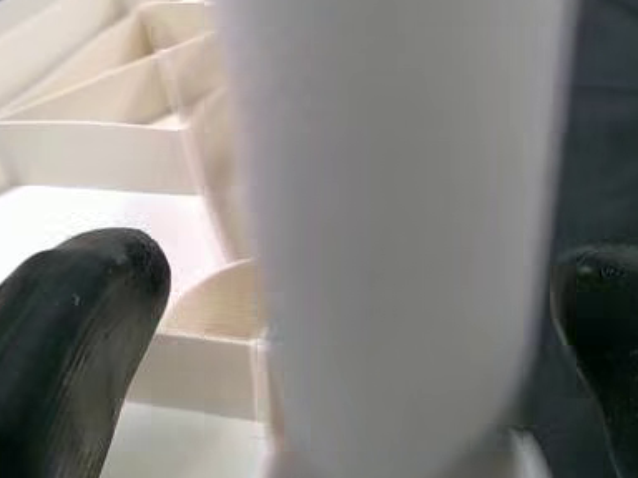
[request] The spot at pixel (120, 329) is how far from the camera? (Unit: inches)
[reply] about 3.1 inches
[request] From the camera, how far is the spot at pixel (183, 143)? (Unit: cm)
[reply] about 30.1 centimetres
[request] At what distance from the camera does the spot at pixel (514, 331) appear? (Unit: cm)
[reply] about 6.8 centimetres
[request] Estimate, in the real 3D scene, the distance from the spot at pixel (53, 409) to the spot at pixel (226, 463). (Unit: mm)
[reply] about 154 millimetres
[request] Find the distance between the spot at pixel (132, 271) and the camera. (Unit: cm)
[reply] about 8.5 centimetres
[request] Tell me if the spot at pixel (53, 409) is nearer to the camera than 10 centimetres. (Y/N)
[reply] Y
